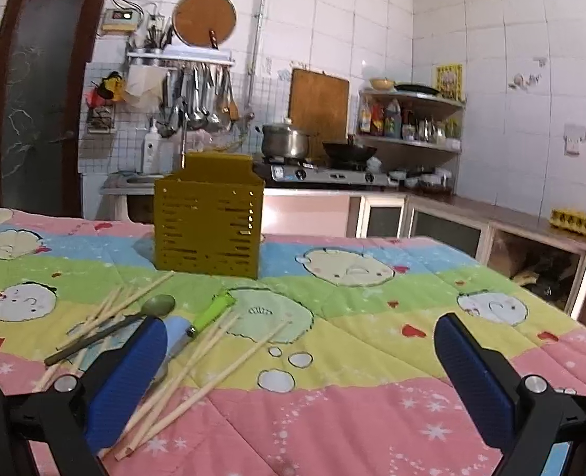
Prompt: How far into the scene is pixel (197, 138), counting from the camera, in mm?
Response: 1653 mm.

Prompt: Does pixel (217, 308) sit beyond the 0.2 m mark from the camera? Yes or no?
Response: Yes.

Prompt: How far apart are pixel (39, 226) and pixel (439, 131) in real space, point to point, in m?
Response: 2.17 m.

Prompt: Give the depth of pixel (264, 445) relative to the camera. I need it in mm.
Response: 181 mm.

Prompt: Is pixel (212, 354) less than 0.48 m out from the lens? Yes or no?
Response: Yes.

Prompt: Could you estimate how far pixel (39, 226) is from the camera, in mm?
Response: 507 mm.

